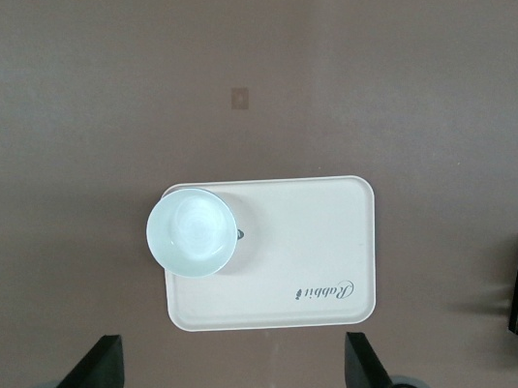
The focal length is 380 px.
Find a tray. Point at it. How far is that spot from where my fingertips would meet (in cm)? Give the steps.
Where the fingertips would meet: pixel (236, 340), depth ≈ 16.4 cm
Tray: pixel (300, 269), depth ≈ 55.1 cm
Forward = object depth - fingertip depth = 55.1 - 16.4 = 38.7 cm
Right of the fingertips ≈ 7.0 cm
Down from the fingertips ≈ 4.2 cm
Straight-line distance = √(forward² + right² + down²) = √(38.7² + 7.0² + 4.2²) = 39.6 cm
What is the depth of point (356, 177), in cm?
53.4
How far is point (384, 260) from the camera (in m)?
0.55
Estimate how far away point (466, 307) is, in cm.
55.8
